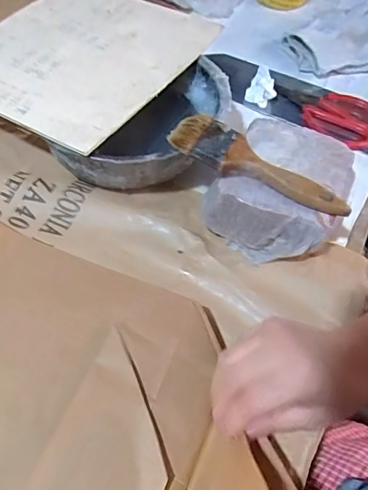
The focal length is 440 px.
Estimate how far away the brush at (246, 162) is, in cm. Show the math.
Edge pixels: (180, 121), (345, 217)
Actual span parallel to the image plane ≈ 17.8 cm
Apparent span = √((345 - 180)² + (217 - 121)²) = 191 px
Distance from the camera = focal length · actual span / apparent span = 440 · 17.8 / 191 = 41.0 cm
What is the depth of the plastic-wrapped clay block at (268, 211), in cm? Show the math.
Edge pixels: (332, 137), (251, 261)
Actual span parallel to the image plane ≈ 15.3 cm
Apparent span = √((332 - 251)² + (261 - 137)²) = 148 px
Distance from the camera = focal length · actual span / apparent span = 440 · 15.3 / 148 = 45.5 cm
